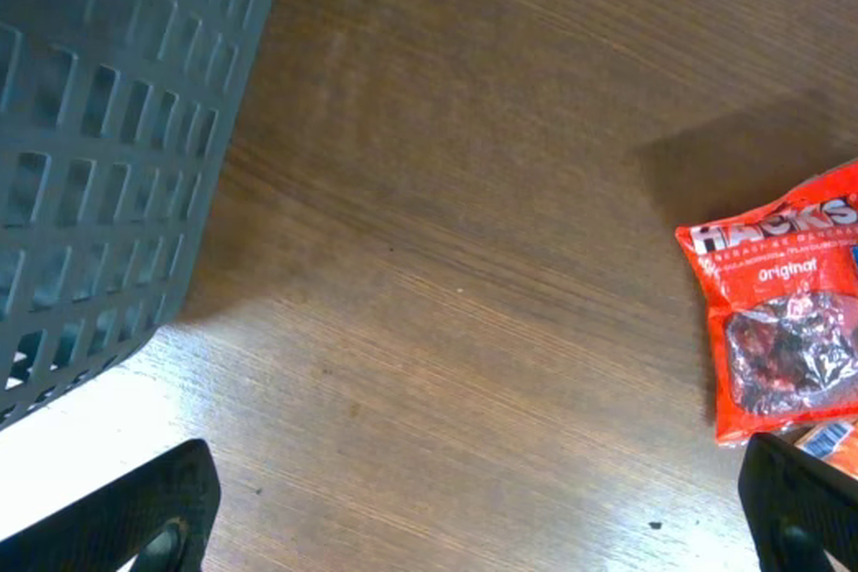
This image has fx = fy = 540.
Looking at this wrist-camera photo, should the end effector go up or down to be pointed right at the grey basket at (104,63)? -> up
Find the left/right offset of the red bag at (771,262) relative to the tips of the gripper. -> 16 cm right
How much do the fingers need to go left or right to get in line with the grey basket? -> 14 cm left
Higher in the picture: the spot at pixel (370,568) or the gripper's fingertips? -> the gripper's fingertips
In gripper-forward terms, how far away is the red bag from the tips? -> 20 cm
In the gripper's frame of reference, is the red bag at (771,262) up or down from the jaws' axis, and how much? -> 5 cm down
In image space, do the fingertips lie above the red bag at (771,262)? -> no
